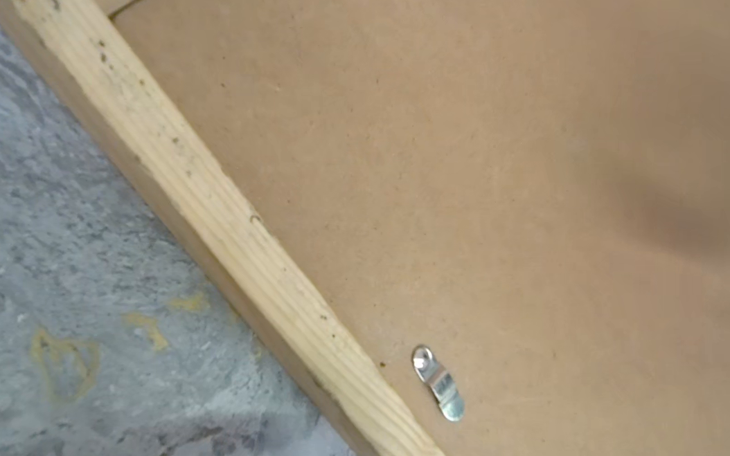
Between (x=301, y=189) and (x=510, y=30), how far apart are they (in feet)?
0.333

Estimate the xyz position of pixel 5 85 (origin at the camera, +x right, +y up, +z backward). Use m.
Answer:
(-0.081, 0.030, -0.103)

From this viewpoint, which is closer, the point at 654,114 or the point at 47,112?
the point at 47,112

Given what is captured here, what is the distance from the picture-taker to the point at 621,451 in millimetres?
175

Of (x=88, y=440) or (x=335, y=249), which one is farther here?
(x=335, y=249)

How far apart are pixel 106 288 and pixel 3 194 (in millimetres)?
29

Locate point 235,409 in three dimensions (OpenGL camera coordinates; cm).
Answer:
(-3.5, -4.5, -11.7)

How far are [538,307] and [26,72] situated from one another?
0.160m

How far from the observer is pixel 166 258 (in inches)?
4.51

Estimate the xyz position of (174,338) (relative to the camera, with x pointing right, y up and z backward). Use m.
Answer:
(-0.048, -0.026, -0.113)

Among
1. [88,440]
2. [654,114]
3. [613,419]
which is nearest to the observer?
[88,440]

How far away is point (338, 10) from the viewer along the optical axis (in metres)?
0.141

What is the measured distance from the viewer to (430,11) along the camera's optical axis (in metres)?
0.160

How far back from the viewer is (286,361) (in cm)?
11.2

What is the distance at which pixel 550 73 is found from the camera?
0.607ft

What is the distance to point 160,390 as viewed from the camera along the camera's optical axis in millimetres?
109

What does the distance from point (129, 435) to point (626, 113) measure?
212mm

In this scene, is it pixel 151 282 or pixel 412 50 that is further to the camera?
pixel 412 50

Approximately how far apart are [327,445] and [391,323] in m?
0.038

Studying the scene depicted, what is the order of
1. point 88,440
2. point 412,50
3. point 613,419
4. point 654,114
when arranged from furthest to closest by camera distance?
1. point 654,114
2. point 613,419
3. point 412,50
4. point 88,440

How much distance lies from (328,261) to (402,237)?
26mm

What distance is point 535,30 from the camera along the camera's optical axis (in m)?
0.185

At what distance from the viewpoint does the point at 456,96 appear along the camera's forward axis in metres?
0.160
